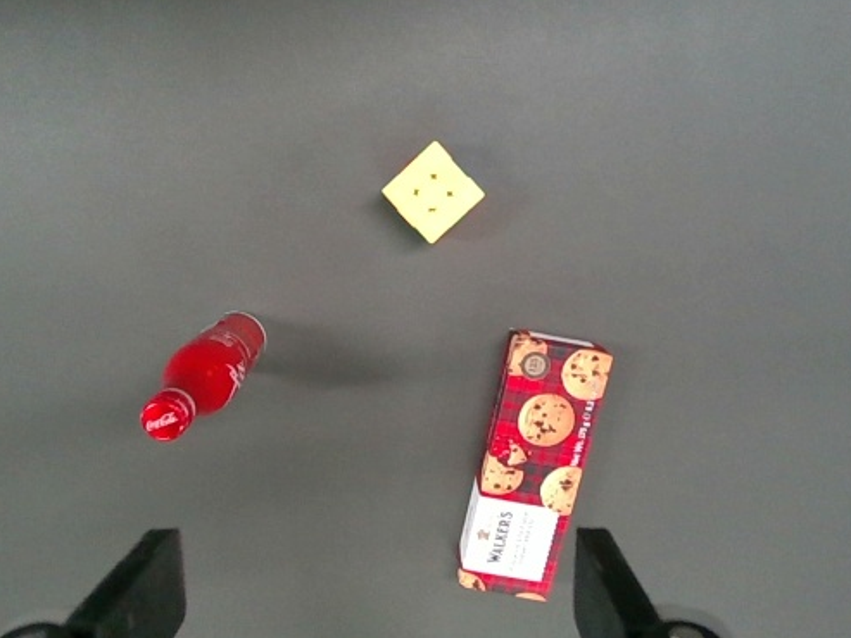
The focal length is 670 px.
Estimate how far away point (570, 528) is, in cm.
63.3
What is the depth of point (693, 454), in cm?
61.8
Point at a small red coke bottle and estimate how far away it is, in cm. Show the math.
Pixel: (204, 373)
Edges: (177, 351), (227, 401)
Span in pixels = sqrt((227 - 177)^2 + (401 - 351)^2) = 71 px
Physical span: about 5.1 cm
Distance from the camera = focal length * physical span / span in pixels = 670 * 5.1 / 71 = 48.1 cm
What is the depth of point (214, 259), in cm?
56.8
